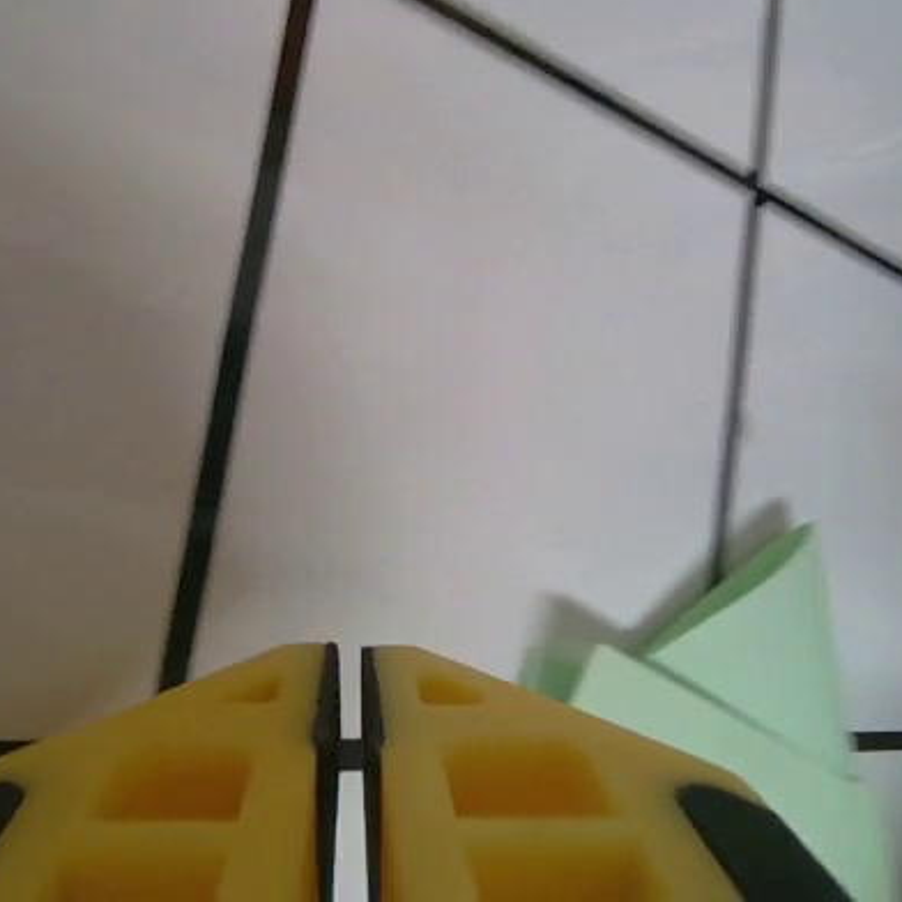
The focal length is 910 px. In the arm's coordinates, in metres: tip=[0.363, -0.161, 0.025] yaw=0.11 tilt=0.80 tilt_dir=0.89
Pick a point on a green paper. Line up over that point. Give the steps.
Green paper: pixel (827, 808)
Going straight down, the gripper lands at: (265, 651)
Offset right in the image ≈ 0.126 m
Offset up in the image ≈ -0.049 m
Image right, in the arm's axes = (cos(yaw), sin(yaw)) = (cos(0.11), sin(0.11)) = (0.994, 0.110)
Image up, in the arm's axes = (-sin(yaw), cos(yaw)) = (-0.110, 0.994)
Move = offset right × image right + offset up × image up = 0.126 × (0.994, 0.110) + (-0.049) × (-0.110, 0.994) = (0.131, -0.035) m
New position = tip + move = (0.363, -0.161) + (0.131, -0.035) = (0.494, -0.196) m
Distance to move = √(0.131² + (-0.035)²) = 0.136 m
Lined up before moving (within 0.02 m)? 0.136 ≥ 0.02, so no
